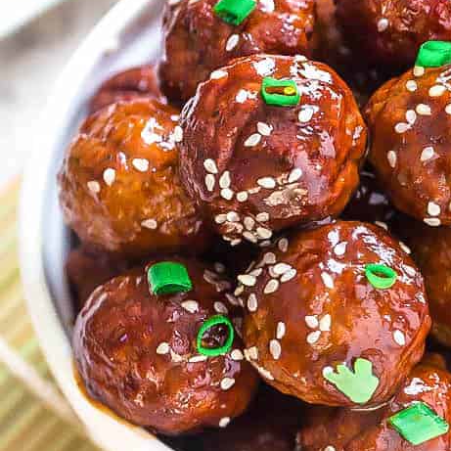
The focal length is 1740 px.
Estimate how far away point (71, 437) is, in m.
0.404
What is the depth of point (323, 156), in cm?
30.0
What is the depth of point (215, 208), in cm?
30.5
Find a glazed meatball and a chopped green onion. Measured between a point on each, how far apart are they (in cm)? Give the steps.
Glazed meatball: at (336, 314), depth ≈ 29.9 cm
Chopped green onion: at (419, 424), depth ≈ 30.8 cm
Gap across the image ≈ 2.5 cm
Depth gap = 30.8 − 29.9 = 0.9 cm
Straight-line distance = √(gap across the image² + depth gap²) = √(2.5² + 0.9²) = 2.7 cm
